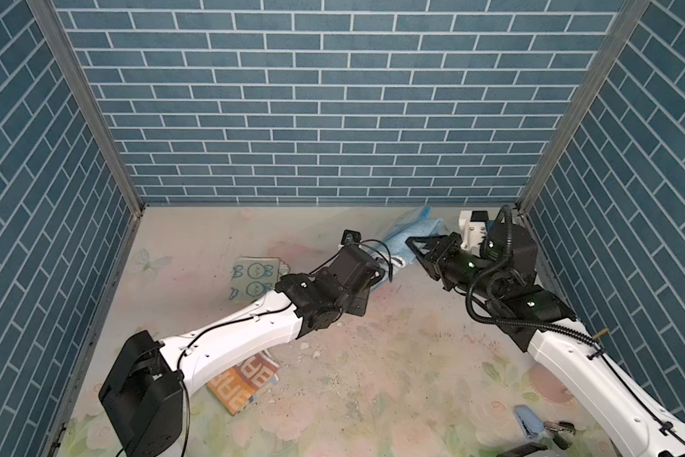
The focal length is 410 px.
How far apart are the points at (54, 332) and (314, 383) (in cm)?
57.4
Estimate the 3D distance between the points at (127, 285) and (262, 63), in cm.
65.2
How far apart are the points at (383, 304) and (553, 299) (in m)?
0.48
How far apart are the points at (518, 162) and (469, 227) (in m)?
0.58
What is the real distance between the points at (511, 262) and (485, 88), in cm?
59.8
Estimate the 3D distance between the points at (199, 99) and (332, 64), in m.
0.34
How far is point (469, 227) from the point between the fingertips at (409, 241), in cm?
10.9
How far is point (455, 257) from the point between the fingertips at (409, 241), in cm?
11.3
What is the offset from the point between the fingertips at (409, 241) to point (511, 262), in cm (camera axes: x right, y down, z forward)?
9.7, 2.9, -19.9
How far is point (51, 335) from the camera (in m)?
0.87
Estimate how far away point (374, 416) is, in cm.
84.8
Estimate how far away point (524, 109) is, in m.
1.02
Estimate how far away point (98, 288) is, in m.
1.07
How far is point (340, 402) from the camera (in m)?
0.86
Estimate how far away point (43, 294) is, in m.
0.84
